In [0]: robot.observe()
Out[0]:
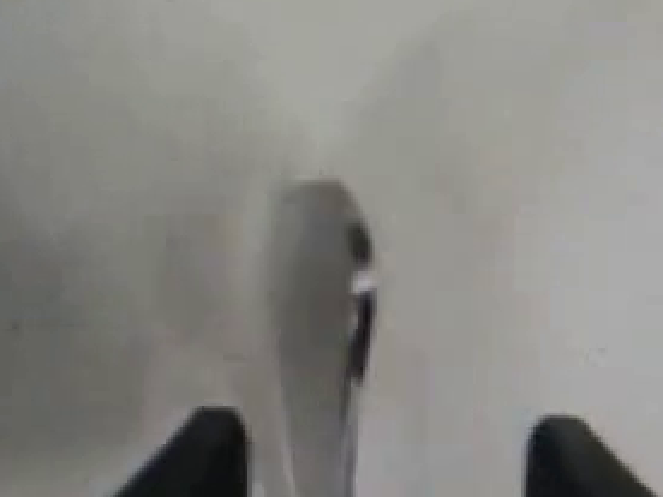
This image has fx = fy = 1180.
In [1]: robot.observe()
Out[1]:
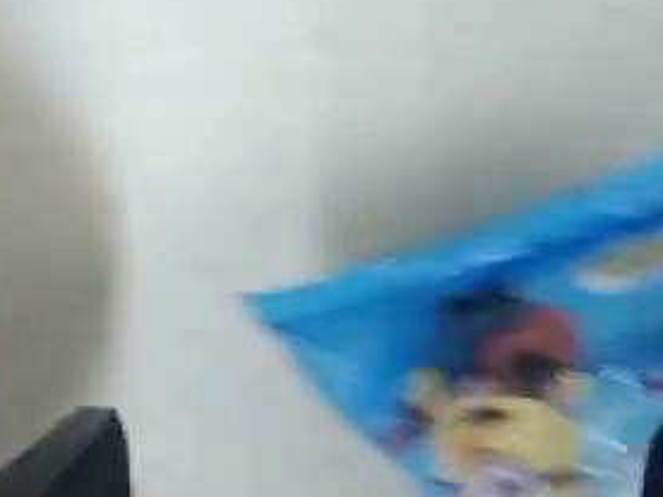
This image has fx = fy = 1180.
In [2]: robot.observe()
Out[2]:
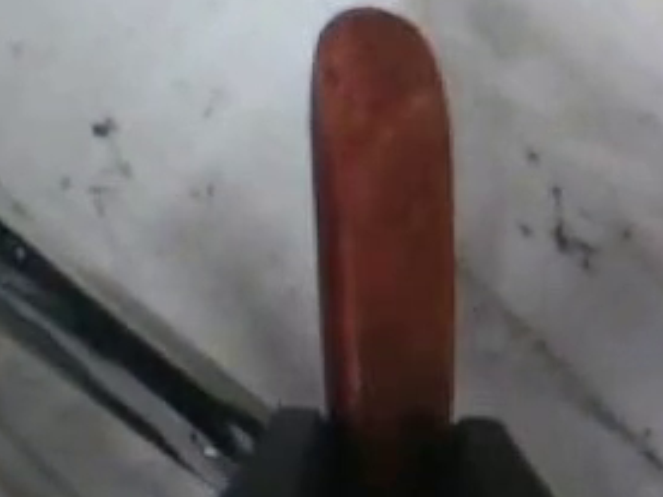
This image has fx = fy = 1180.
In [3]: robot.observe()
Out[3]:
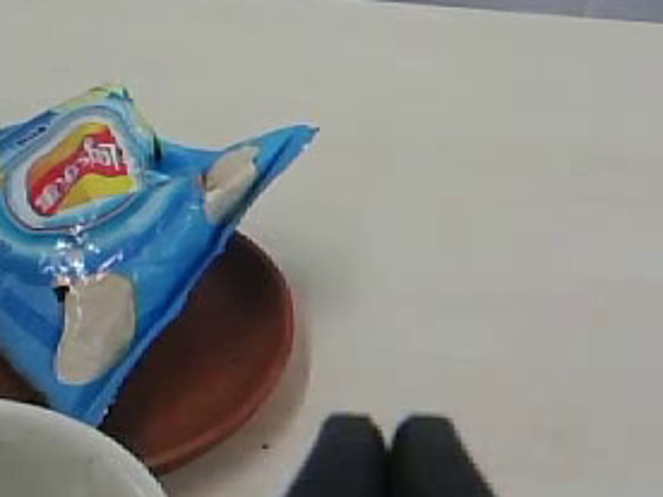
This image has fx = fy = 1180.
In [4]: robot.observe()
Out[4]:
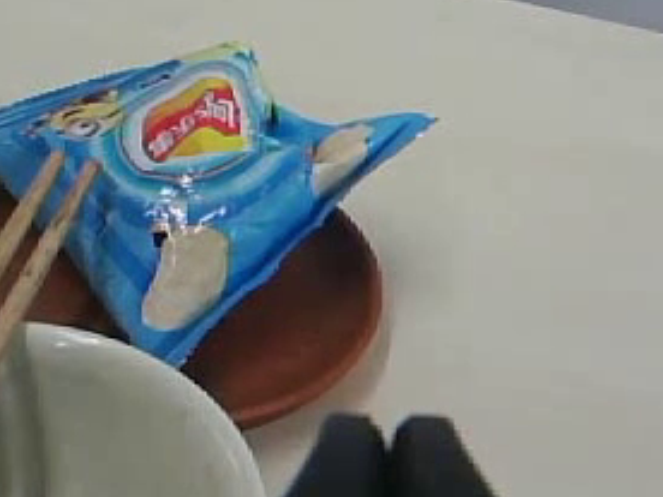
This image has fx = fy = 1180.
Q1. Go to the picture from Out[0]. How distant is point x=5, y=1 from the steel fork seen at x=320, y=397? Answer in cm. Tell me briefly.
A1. About 7.0 centimetres, straight-line.

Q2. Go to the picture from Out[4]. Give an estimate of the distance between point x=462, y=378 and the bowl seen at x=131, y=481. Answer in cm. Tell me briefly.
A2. Roughly 13.6 centimetres in a straight line.

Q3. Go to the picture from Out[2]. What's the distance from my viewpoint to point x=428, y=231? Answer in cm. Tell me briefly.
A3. 10.2 centimetres or so.

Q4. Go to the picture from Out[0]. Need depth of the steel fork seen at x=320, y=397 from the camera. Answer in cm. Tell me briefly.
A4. 15.5 centimetres, roughly.

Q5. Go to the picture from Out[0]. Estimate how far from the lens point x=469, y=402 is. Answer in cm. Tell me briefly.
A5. Approximately 17.0 centimetres.

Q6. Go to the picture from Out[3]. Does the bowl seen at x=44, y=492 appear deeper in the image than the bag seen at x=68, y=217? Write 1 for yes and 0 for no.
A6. 0

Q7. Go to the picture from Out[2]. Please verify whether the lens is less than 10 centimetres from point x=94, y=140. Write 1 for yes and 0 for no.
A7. 0

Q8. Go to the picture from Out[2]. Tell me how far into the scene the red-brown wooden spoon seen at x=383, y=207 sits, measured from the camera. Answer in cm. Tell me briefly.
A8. It's roughly 10.0 centimetres from the lens.

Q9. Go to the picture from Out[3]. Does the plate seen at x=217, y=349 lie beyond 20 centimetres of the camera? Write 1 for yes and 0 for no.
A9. 1

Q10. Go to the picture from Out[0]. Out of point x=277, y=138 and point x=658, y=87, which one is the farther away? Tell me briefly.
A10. It would be point x=658, y=87.

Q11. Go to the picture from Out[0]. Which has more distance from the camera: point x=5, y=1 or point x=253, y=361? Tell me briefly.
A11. Point x=253, y=361 is further away.

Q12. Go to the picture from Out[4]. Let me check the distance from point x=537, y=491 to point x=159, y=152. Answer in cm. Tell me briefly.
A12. Around 16.2 centimetres.

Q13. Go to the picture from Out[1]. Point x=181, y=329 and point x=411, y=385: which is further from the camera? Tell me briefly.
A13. It's point x=181, y=329.

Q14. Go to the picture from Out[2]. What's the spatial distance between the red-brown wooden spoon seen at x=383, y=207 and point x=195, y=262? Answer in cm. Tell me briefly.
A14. approx 5.8 centimetres

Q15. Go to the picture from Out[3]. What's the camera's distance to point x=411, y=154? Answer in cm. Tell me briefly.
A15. The camera is 53.8 centimetres from point x=411, y=154.

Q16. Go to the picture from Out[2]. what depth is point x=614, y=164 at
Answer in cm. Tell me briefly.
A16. Point x=614, y=164 sits about 14.5 centimetres away.

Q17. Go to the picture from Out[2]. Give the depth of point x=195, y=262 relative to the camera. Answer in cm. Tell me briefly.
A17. Approximately 15.4 centimetres.

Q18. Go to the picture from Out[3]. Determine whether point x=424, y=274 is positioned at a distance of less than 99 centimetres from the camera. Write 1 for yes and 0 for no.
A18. 1

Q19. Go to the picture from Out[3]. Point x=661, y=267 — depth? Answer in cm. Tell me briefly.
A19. Roughly 47.6 centimetres from the viewpoint.

